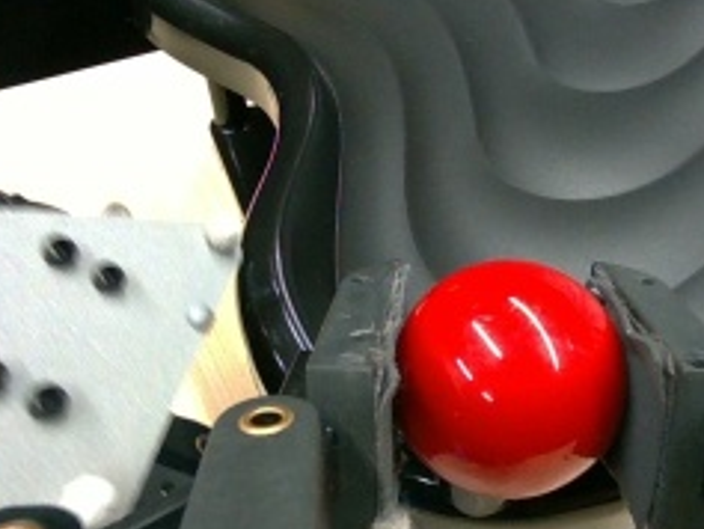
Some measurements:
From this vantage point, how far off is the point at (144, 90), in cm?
38.1 centimetres
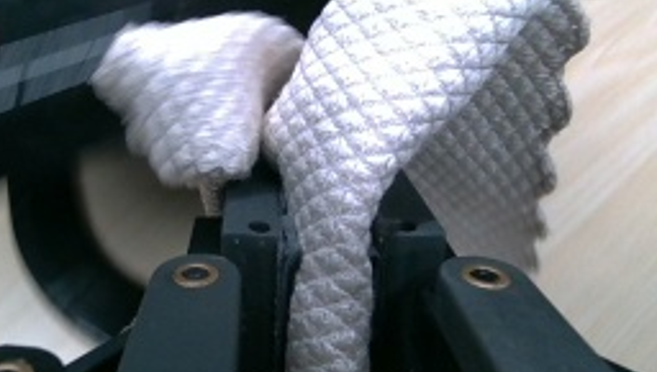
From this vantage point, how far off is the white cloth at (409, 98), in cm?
8.2 centimetres
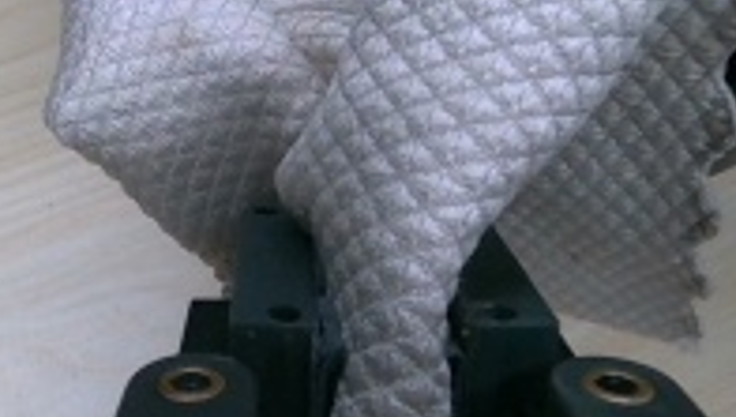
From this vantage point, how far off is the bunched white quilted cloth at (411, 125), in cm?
8.5 centimetres
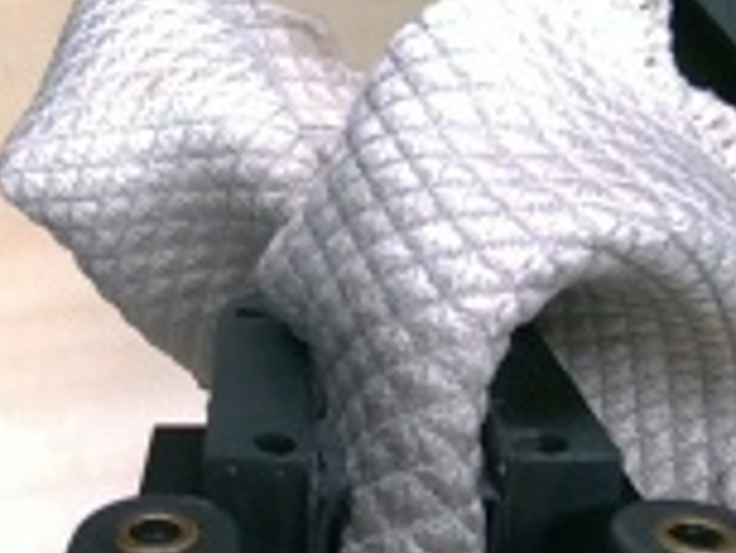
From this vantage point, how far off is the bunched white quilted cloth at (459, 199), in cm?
8.7 centimetres
